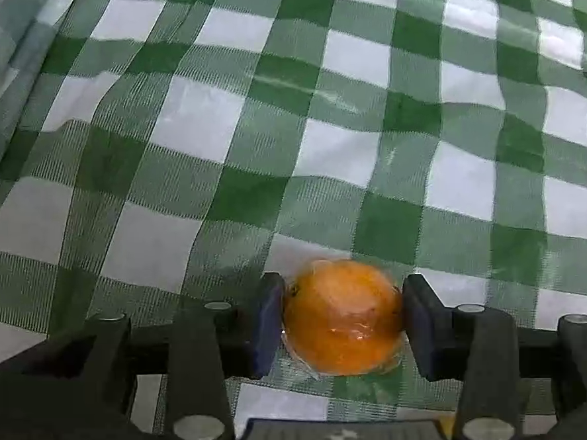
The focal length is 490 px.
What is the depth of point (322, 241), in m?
0.194
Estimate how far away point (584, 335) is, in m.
0.086
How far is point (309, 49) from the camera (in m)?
0.235
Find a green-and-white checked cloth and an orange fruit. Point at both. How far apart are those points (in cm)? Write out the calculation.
Green-and-white checked cloth: at (427, 43), depth ≈ 25.8 cm
Orange fruit: at (344, 315), depth ≈ 13.3 cm
Gap in the image plane ≈ 11.6 cm
Depth gap = 25.8 − 13.3 = 12.5 cm
Distance = √(gap in the image plane² + depth gap²) = √(11.6² + 12.5²) = 17.1 cm
